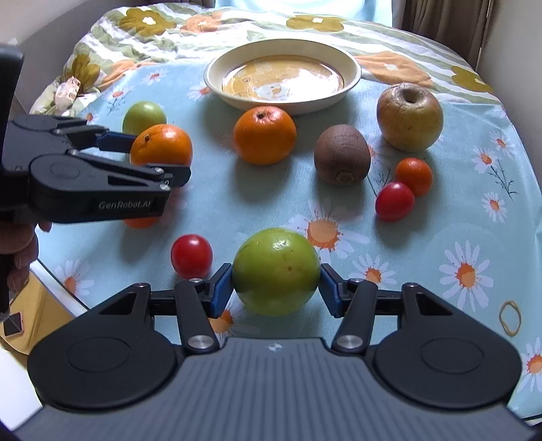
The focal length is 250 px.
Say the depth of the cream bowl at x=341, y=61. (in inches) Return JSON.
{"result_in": 11.9}
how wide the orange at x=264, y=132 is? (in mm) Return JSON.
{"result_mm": 56}
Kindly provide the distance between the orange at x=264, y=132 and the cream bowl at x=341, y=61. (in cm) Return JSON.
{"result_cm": 19.9}
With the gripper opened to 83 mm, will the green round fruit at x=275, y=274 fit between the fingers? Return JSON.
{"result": true}
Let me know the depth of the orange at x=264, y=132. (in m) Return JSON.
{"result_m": 0.207}
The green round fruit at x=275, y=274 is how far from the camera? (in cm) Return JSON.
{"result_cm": 11.3}
